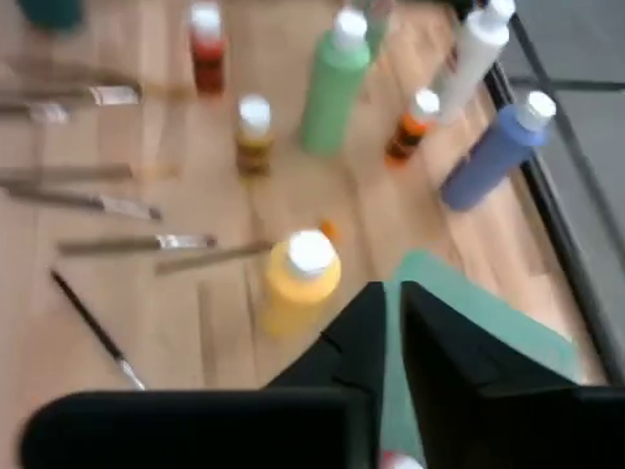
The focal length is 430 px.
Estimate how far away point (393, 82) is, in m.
0.570
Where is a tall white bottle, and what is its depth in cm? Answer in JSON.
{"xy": [483, 37], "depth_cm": 43.9}
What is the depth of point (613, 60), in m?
2.324
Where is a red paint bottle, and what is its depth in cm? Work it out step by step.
Location: (208, 44)
Edges: (190, 48), (224, 48)
Size in the image = 224 - 190 = 34 px
Actual size ≈ 3.3 cm
Distance = focal length × actual size / size in the image = 430 × 3.3 / 34 = 41.7 cm
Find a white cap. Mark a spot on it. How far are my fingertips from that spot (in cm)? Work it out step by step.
Where the fingertips would meet: pixel (403, 306), depth ≈ 10.9 cm
White cap: pixel (535, 111), depth ≈ 36.8 cm
Ahead = object depth - fingertip depth = 36.8 - 10.9 = 25.9 cm
Right of the fingertips ≈ 14.1 cm
Down from the fingertips ≈ -12.5 cm
Total distance = √(ahead² + right² + down²) = √(25.9² + 14.1² + (-12.5)²) = 32.0 cm
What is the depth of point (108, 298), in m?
0.367
